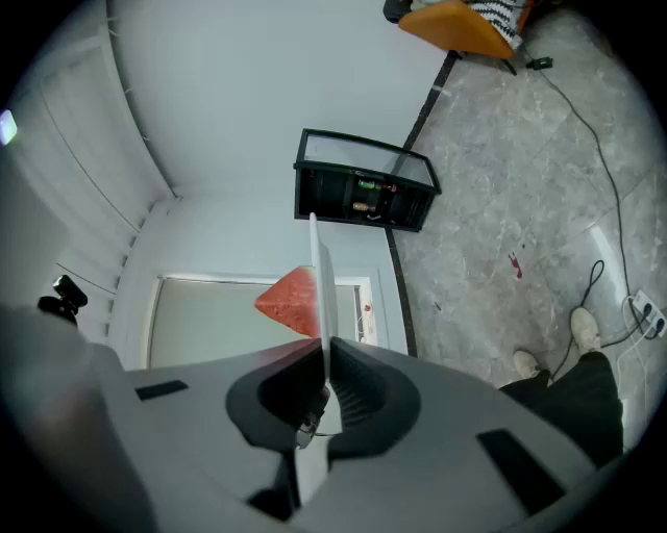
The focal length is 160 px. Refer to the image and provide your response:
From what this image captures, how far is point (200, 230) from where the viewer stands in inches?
55.16

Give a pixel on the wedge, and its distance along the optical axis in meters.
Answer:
(290,300), 0.119 meters

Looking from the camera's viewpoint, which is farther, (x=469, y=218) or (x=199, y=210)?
(x=199, y=210)

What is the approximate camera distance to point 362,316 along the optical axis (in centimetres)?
143.9

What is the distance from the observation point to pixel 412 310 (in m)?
1.322

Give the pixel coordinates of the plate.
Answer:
[320, 280]

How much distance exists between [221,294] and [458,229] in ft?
6.482

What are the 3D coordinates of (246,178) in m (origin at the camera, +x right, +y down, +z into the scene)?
(-0.945, -0.940, 1.469)

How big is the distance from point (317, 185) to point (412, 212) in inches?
31.22

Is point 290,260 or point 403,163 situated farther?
point 290,260

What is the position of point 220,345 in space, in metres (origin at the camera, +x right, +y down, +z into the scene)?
(-0.985, 0.708, 1.115)

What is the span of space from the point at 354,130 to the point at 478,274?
1.445 metres

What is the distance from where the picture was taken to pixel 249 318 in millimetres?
1248

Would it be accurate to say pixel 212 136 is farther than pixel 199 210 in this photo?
No

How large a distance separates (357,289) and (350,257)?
1.088ft

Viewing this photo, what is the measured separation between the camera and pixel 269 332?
1231mm

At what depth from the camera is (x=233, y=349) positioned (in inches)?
44.24

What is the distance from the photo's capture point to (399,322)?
128.1cm

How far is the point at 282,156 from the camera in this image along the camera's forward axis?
1298 millimetres
